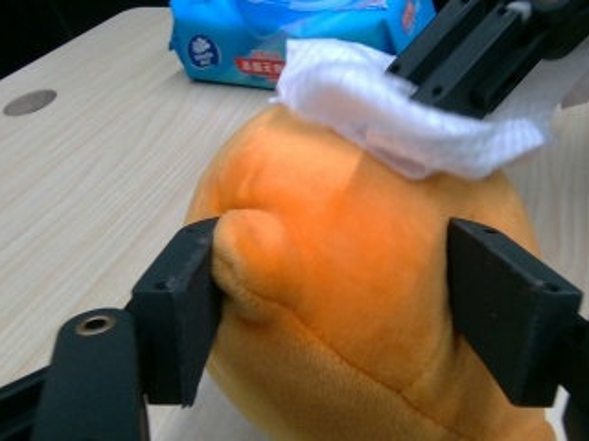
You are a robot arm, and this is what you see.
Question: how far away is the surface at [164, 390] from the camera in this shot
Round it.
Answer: Approximately 7 cm.

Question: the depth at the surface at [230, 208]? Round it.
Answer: Estimated at 9 cm.

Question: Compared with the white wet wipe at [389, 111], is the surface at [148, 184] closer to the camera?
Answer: No.

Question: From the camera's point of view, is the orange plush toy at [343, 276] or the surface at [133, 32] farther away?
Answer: The surface at [133, 32] is more distant.

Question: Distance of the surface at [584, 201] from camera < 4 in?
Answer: No.

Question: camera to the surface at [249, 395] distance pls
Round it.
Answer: Depth: 9 cm.

